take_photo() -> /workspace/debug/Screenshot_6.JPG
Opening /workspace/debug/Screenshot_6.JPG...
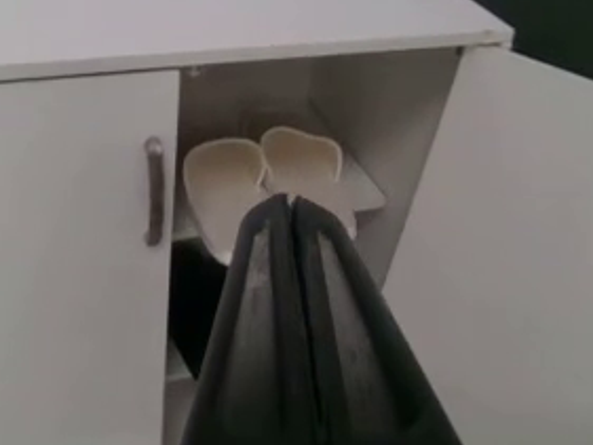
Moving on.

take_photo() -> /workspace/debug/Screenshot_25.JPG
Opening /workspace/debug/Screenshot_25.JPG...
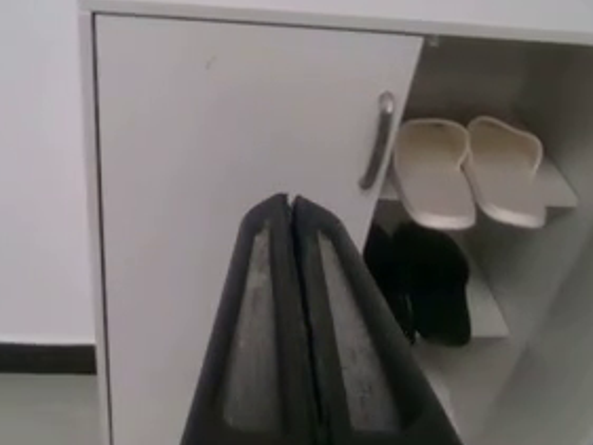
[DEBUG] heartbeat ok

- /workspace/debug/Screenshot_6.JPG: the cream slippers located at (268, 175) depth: 54 centimetres.
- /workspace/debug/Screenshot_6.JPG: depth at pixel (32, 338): 42 centimetres.
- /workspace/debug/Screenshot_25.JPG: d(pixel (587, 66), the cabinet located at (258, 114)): 33 centimetres.
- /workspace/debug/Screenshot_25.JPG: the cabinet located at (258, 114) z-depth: 45 centimetres.
